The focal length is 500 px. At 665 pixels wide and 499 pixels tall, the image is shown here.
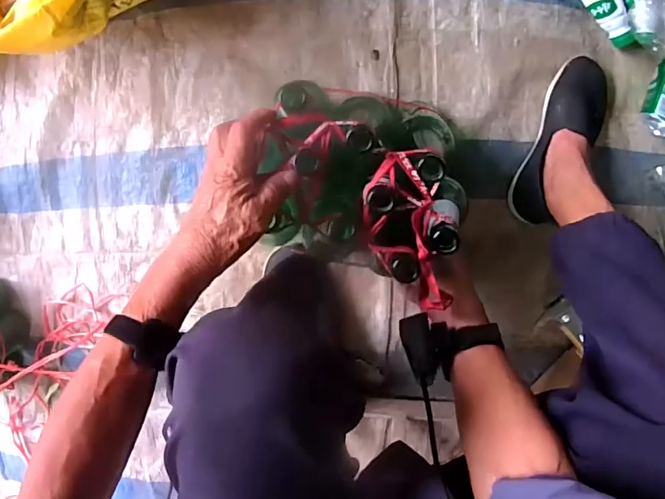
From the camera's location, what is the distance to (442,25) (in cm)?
64.0

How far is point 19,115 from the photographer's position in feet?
2.28

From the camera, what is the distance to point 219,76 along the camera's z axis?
2.157 feet

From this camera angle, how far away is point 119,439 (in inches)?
13.05

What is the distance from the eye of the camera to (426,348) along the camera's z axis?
0.48 metres

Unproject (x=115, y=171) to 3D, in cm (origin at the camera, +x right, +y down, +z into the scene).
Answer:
(-33.1, -12.2, 70.7)

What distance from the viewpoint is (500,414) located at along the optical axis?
39.7 cm

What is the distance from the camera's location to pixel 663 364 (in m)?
0.32

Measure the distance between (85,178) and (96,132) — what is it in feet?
0.25

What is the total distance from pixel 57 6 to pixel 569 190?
0.65m

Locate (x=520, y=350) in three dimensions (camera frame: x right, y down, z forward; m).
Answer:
(0.302, 0.159, 0.751)

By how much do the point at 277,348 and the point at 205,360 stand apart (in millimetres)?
42

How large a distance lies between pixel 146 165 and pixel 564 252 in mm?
581

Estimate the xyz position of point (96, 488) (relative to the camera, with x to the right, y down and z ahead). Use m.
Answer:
(-0.172, 0.172, 0.304)

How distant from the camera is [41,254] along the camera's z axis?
2.446ft

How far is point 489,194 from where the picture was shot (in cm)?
68.4
